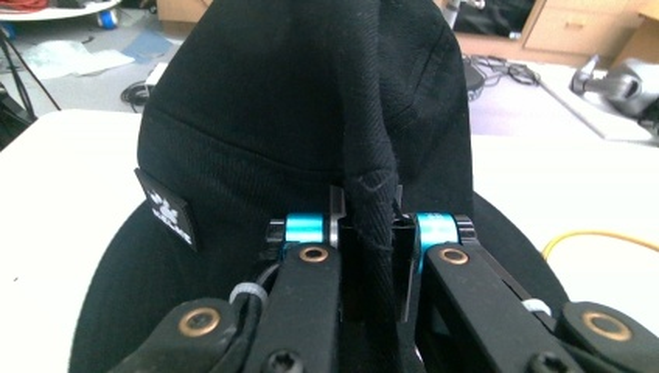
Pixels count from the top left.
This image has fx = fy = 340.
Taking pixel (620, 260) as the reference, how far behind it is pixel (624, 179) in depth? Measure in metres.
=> About 0.08 m.
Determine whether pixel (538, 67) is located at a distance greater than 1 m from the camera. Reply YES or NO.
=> YES.
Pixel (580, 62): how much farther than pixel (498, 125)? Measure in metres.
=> About 0.75 m.
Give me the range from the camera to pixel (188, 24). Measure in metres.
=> About 2.11 m.
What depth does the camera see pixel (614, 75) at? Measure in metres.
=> About 1.96 m.
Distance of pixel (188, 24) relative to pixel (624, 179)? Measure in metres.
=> About 2.36 m.
